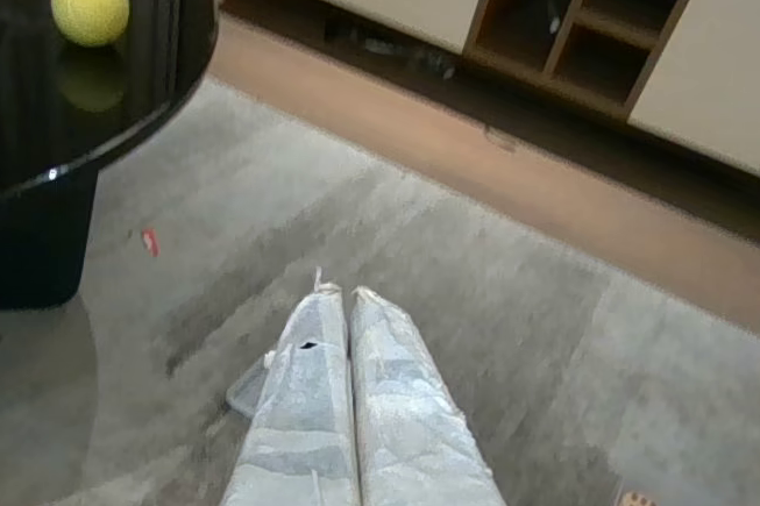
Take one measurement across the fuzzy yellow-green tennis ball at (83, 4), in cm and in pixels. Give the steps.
Actual span ≈ 6.7 cm
Edges: (51, 4), (128, 4)
Span in the image = 128 − 51 = 77 px
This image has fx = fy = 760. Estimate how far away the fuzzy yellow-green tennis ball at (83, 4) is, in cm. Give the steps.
Distance from the camera = focal length × actual span ÷ span in the image = 760 × 6.7 ÷ 77 = 66.1 cm
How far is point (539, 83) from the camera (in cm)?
163.5
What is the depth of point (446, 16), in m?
1.702
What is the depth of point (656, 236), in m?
1.422
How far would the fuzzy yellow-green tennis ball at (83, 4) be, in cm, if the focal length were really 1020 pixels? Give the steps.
Distance from the camera = focal length × actual span ÷ span in the image = 1020 × 6.7 ÷ 77 = 88.8 cm
